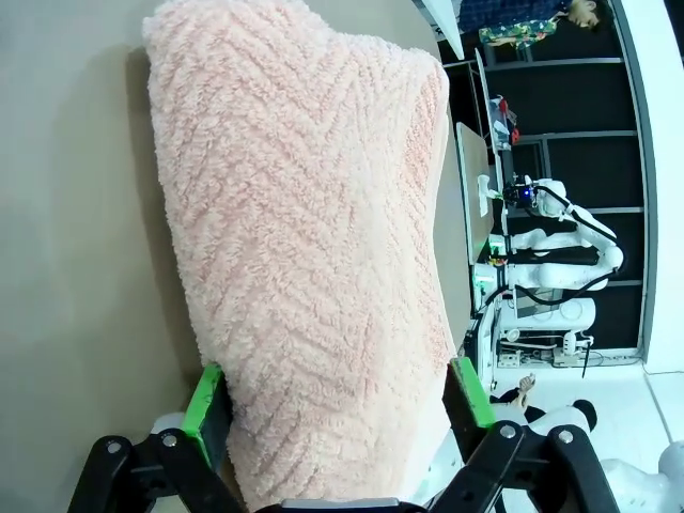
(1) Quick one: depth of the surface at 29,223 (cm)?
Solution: approximately 8.8 cm
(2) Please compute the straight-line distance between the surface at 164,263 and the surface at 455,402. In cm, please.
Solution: approximately 11.7 cm
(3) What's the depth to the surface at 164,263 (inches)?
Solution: approximately 5.4 in
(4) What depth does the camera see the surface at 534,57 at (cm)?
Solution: approximately 366.8 cm
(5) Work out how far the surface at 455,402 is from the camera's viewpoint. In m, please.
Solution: approximately 0.125 m
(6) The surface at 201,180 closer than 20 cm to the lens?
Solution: yes
